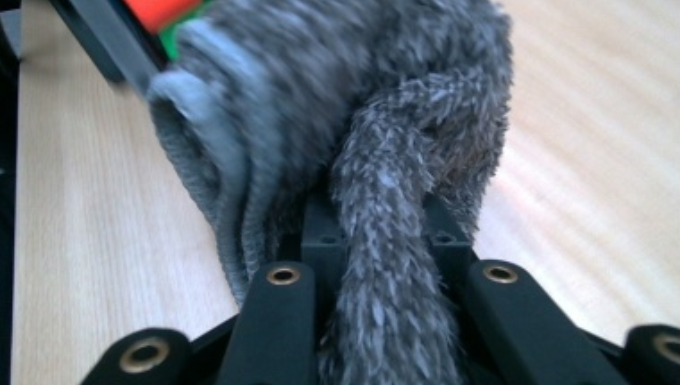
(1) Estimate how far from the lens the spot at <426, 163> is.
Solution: around 9.4cm
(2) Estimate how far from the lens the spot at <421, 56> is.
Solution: around 9.0cm
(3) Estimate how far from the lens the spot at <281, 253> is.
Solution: around 8.7cm
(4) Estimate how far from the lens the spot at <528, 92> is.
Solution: around 23.3cm
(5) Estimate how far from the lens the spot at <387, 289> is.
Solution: around 6.8cm
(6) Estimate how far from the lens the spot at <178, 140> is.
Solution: around 8.8cm
